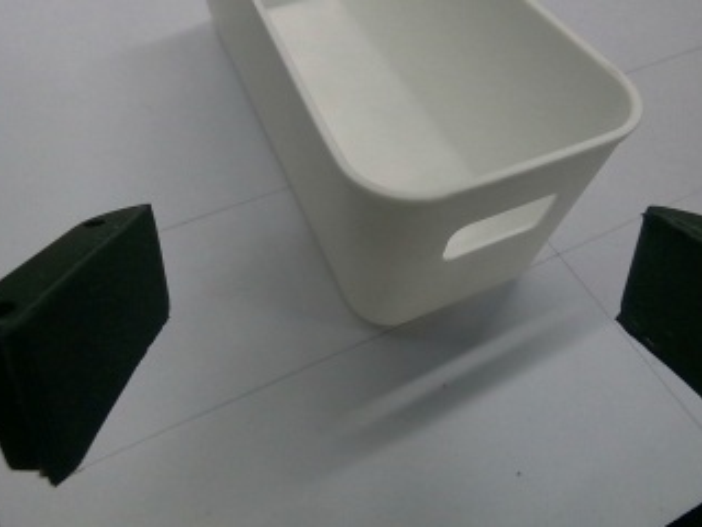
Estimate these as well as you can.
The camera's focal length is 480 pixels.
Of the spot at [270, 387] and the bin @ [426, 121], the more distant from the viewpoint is the bin @ [426, 121].
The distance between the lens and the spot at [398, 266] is 6.0 inches.
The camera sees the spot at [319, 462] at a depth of 6.9 inches.
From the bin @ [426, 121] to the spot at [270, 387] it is 6.6 inches.
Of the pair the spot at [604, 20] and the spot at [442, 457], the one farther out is the spot at [604, 20].
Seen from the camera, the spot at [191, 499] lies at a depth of 6.6 inches.
